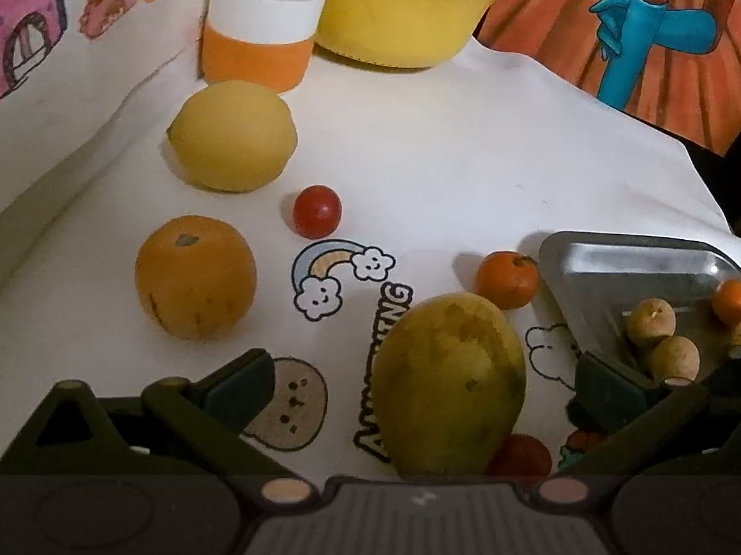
(1) Trimming the image from the top edge downward, which of the cherry tomato at (317, 212) or the yellow-green mango stays visible longer?
A) the yellow-green mango
B) the cherry tomato
Solution: A)
(2) Sorting items by how far they are from the camera, farthest first, does the tangerine at (507, 280) come after the yellow-green mango?
A) yes
B) no
Solution: B)
(3) With view-space z negative in front of the camera, would the lemon or the yellow-green mango have a z of smaller magnitude? Choose the lemon or the yellow-green mango.
A) the lemon
B) the yellow-green mango
Solution: B)
(4) If a laser pointer's dot moved from the lemon to the tangerine at (507, 280) on a screen displaying this picture, would it travel right or left?
A) left
B) right
Solution: B)
(5) Suppose the red tomato at (520, 457) leans over sideways onto the cherry tomato at (317, 212). Which side of the red tomato at (520, 457) should be propped, right or left, camera's view?
A) right
B) left
Solution: B)
(6) If I flick the lemon sideways toward whichever left-or-right border of the image is farthest, does it go left or right?
A) left
B) right
Solution: B)
